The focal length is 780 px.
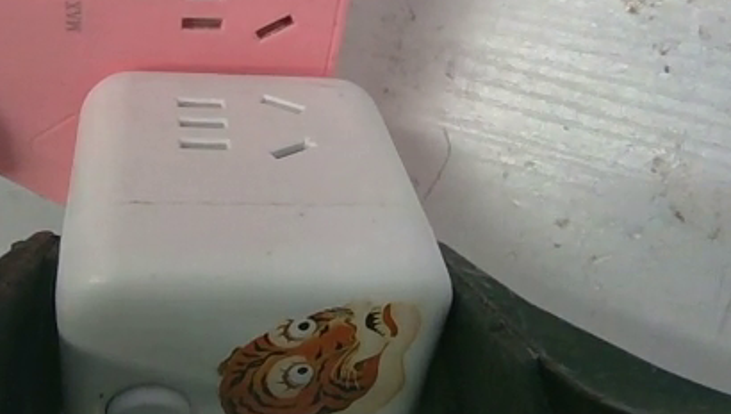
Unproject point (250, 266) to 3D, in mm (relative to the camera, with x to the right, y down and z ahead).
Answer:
(-16, 8, 104)

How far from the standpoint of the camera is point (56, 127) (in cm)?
14.1

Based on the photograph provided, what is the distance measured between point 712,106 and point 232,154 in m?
0.112

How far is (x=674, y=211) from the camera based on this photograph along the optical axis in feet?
0.592

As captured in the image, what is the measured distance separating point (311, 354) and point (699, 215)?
10.6 centimetres

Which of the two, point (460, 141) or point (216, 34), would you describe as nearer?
point (216, 34)

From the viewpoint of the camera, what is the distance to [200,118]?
0.414 ft

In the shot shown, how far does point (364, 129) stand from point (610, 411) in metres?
0.070

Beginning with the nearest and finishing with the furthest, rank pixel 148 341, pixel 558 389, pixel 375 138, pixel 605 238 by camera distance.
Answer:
pixel 558 389, pixel 148 341, pixel 375 138, pixel 605 238

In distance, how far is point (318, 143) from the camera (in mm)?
126

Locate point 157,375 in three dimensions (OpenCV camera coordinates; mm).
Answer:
(-30, 24, 109)

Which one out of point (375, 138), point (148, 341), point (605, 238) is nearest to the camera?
point (148, 341)

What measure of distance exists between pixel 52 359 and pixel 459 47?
0.122 m

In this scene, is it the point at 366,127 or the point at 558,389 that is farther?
the point at 366,127

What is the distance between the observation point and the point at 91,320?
0.332 feet

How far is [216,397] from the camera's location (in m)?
0.113

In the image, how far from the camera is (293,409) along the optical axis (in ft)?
0.386

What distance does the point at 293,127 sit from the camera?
12.8 cm

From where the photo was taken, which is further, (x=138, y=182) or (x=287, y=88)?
(x=287, y=88)

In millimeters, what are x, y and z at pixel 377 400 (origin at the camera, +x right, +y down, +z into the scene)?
(1, 29, 120)

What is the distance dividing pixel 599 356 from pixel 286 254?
41 millimetres

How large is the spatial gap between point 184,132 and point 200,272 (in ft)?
0.097

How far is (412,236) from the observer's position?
114 millimetres
